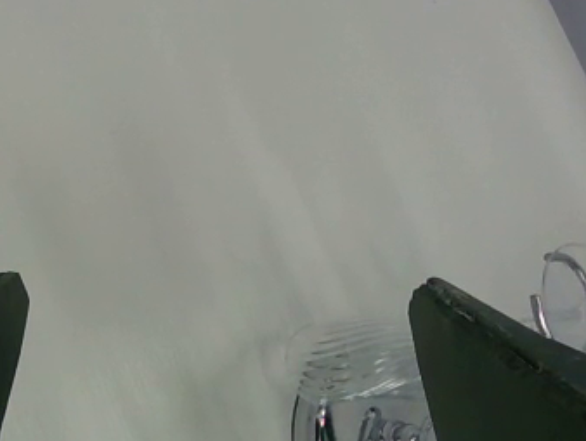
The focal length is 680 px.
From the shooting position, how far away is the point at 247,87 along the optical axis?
0.55m

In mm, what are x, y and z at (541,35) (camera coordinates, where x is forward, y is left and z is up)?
(800, -279, 210)

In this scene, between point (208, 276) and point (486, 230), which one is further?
point (486, 230)

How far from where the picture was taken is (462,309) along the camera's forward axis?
0.13 metres

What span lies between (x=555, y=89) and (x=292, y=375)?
48.1cm

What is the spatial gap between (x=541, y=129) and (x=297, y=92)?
0.31 metres

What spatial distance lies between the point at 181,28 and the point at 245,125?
93mm

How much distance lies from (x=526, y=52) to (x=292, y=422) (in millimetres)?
505

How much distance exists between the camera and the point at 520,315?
2.100 feet

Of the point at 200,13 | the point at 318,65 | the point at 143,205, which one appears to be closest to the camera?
the point at 143,205

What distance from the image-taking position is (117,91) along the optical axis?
0.48 metres

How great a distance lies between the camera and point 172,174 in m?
0.49

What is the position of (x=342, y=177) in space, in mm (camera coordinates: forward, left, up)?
(574, -39, 36)

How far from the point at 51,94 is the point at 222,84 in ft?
0.46

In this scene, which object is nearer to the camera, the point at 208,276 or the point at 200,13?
the point at 208,276

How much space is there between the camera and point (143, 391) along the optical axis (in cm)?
42.9

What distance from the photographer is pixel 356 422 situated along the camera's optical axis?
1.672 ft

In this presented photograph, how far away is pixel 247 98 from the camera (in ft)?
1.79

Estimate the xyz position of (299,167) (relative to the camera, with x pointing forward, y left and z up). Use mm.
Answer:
(553, -3, 43)

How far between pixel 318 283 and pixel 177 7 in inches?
9.71

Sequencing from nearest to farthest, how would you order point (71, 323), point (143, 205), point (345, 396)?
point (71, 323) < point (143, 205) < point (345, 396)

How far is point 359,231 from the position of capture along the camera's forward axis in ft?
1.86

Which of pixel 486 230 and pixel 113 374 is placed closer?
pixel 113 374
